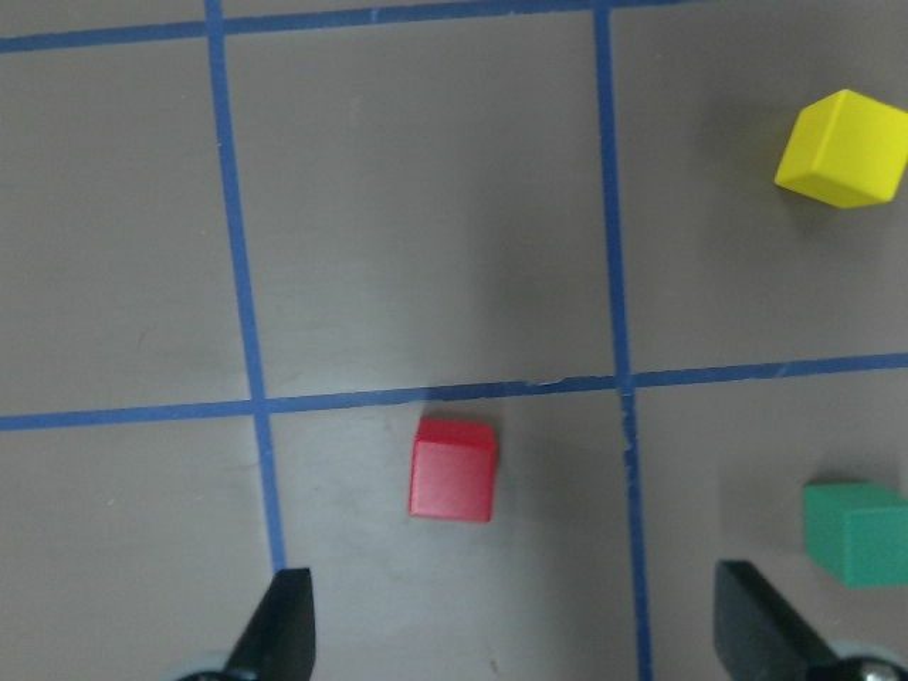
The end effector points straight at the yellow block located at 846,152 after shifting 202mm to the right and 140mm up.
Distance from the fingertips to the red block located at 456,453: 221mm.
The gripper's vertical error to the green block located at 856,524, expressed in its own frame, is 74mm down.
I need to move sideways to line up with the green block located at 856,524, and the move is 220mm to the right.
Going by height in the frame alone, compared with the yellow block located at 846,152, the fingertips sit lower.
